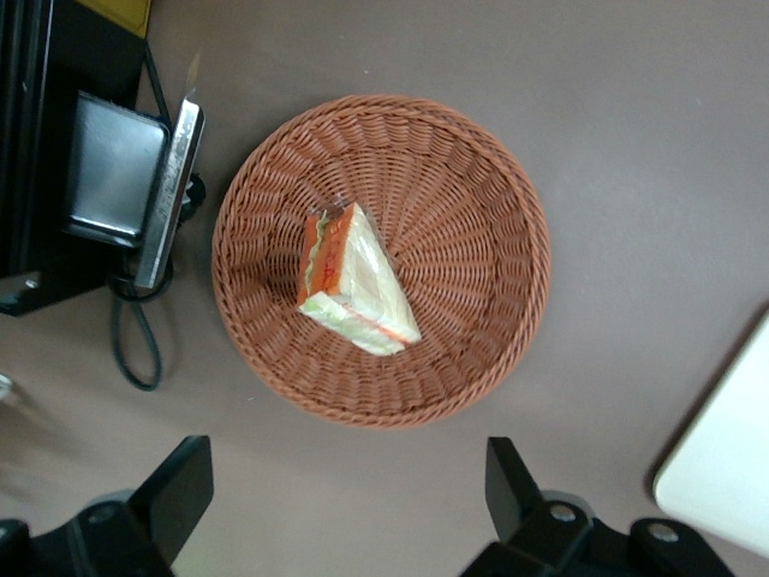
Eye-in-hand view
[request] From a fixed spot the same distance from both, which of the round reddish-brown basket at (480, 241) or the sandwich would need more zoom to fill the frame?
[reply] the sandwich
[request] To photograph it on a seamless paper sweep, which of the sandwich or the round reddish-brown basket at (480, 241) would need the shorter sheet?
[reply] the sandwich
